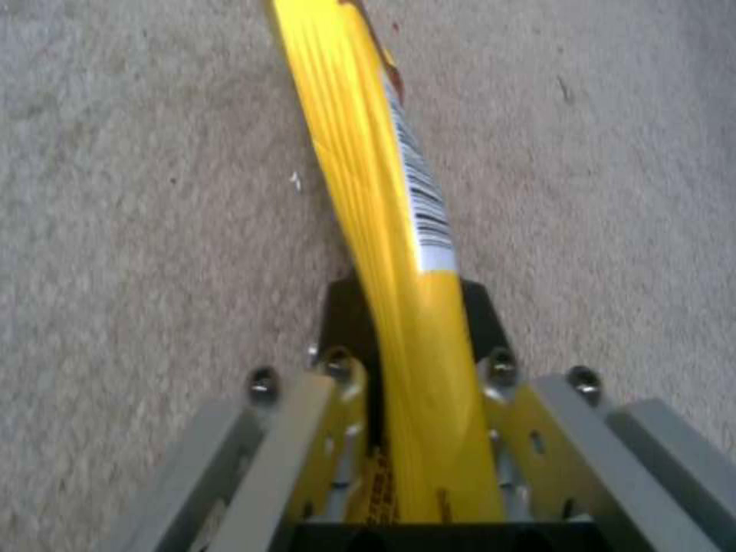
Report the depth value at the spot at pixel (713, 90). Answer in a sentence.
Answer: The distance between the lens and the spot at pixel (713, 90) is 25.3 cm.
